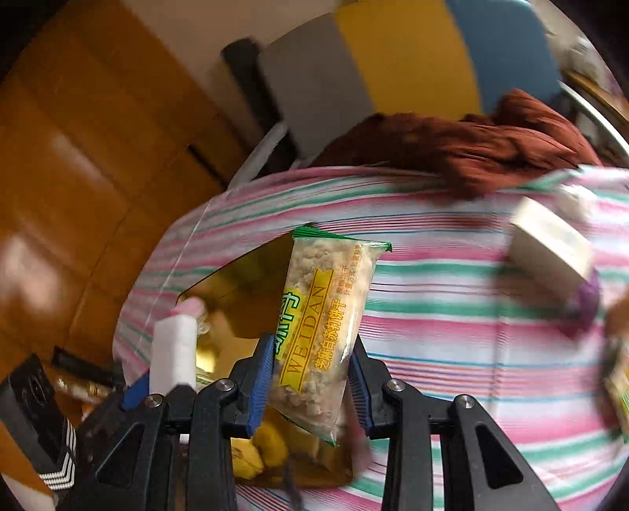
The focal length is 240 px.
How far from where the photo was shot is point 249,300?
13.64 inches

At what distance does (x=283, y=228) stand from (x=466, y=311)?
0.999ft

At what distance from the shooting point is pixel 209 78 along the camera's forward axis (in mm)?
935

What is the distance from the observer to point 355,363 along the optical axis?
0.094m

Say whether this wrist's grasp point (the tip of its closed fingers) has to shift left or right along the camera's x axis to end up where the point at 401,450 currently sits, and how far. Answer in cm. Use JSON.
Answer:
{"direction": "right", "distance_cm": 2.4}

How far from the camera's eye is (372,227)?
303 millimetres

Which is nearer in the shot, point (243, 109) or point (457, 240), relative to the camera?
point (457, 240)

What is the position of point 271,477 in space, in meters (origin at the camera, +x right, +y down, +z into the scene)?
(-0.040, 0.213, 0.185)

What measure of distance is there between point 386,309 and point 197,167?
117.8 centimetres

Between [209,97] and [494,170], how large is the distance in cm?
145.0

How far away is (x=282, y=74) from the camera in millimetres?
687

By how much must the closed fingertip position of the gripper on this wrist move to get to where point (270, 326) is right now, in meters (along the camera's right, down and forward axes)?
(-0.050, 0.030, 0.171)

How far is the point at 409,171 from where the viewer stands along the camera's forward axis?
31.3 cm

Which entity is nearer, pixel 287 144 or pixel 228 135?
pixel 287 144

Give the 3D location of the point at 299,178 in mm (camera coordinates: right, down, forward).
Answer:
(-20, -196, 467)

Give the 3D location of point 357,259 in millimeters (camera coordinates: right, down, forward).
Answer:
(22, -7, 106)

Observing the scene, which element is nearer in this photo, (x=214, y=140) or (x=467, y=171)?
(x=467, y=171)

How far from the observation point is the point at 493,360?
15.5cm

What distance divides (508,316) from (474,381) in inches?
2.73

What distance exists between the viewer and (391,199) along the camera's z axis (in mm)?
312

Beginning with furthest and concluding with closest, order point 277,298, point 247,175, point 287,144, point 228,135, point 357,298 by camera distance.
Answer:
point 228,135
point 287,144
point 247,175
point 277,298
point 357,298

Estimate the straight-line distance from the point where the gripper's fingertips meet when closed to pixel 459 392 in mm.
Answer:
144

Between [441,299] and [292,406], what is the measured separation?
179 mm

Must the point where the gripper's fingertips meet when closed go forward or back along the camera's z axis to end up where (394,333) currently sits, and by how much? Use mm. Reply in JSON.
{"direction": "forward", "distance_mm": 90}

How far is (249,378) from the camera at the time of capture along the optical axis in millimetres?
82

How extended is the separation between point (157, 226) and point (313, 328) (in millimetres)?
1055

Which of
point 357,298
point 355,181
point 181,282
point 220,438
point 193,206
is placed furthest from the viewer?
point 193,206
